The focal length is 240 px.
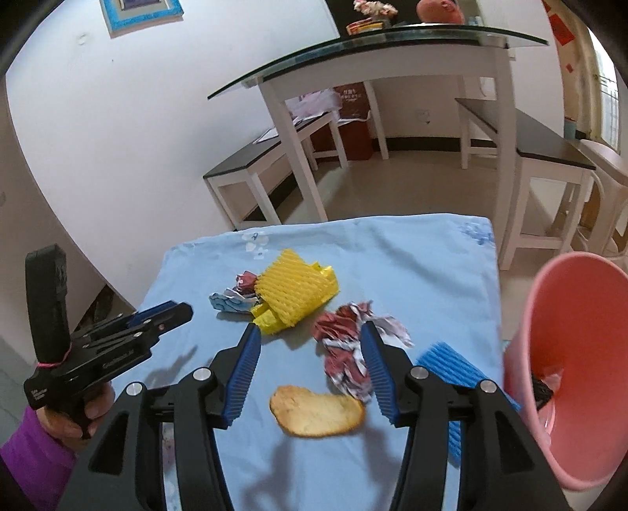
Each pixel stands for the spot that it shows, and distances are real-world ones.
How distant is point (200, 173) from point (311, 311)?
1.040 m

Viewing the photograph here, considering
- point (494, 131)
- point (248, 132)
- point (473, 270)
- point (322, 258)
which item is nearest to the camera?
point (473, 270)

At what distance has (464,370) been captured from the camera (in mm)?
134

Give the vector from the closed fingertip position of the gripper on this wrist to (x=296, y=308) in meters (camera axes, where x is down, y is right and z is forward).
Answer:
(-0.001, -0.015, 0.075)

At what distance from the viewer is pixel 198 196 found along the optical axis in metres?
1.003

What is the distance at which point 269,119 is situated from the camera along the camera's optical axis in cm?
129.0

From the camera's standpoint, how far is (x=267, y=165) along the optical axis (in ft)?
3.131

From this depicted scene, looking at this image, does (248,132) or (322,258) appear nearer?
(322,258)

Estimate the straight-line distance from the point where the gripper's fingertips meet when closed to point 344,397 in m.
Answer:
0.070

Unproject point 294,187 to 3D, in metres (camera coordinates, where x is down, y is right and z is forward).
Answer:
(-0.547, -0.123, 1.602)

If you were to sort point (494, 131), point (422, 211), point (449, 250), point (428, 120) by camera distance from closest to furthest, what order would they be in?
point (449, 250) → point (494, 131) → point (422, 211) → point (428, 120)

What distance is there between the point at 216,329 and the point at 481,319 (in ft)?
0.919

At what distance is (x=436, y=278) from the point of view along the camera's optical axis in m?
0.211

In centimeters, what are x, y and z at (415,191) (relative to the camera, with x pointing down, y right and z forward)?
(-40.5, 55.1, 117.1)

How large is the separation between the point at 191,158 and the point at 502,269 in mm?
1342

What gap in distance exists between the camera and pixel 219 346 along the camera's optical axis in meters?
0.247

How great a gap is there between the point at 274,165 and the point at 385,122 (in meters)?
0.853

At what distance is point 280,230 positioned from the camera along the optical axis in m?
0.332

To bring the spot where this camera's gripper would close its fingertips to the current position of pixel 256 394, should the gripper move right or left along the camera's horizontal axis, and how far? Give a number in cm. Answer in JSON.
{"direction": "left", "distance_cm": 5.2}

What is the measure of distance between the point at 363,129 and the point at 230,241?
4.866ft

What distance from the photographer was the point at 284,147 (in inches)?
25.82

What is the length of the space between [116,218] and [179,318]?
83.2 cm

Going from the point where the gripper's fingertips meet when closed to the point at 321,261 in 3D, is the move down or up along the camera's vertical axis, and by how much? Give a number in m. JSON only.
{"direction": "up", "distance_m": 0.043}

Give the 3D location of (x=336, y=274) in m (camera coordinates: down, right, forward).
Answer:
(0.009, 0.027, 0.264)

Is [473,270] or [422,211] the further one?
[422,211]

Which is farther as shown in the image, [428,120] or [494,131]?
[428,120]

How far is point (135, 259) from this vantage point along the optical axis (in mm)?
780
